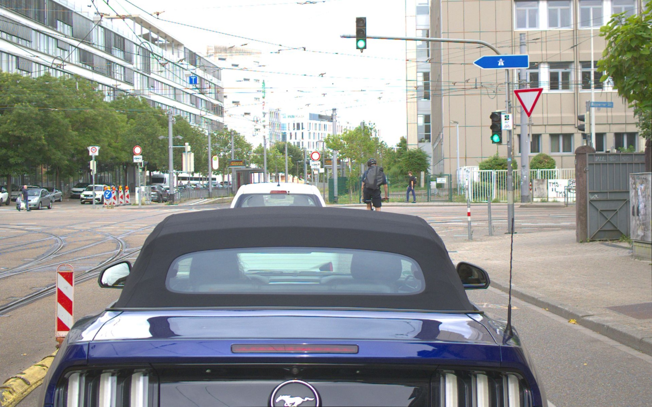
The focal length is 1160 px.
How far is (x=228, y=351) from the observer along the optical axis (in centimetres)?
373

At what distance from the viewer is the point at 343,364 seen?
358 centimetres

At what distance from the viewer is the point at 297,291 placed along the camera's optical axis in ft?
20.7

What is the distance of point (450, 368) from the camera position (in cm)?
367

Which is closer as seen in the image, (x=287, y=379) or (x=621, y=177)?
(x=287, y=379)

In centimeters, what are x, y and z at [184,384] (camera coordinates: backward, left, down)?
(-354, 42, 56)

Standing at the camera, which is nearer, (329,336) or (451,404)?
(451,404)

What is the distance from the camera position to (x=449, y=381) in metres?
3.64

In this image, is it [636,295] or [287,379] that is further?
[636,295]

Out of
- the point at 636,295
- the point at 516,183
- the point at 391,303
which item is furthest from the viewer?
the point at 516,183

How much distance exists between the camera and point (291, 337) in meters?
3.92

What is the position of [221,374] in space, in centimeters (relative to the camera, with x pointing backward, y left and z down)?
(-359, 32, 54)

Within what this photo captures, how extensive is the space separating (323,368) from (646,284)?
41.6 ft

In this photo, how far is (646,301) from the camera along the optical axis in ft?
44.6

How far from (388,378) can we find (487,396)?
0.36 metres

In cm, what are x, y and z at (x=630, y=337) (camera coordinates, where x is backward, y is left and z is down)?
(-1112, -293, 132)

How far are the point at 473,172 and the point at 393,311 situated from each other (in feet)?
249

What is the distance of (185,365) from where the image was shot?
3.58m

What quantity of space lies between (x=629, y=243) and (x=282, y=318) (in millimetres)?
19935

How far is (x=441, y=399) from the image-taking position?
3695 millimetres

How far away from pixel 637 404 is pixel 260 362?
5235 mm

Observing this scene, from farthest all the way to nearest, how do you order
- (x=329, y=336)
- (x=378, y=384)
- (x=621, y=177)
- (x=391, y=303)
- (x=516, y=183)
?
(x=516, y=183), (x=621, y=177), (x=391, y=303), (x=329, y=336), (x=378, y=384)

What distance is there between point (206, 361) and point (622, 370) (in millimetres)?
6595
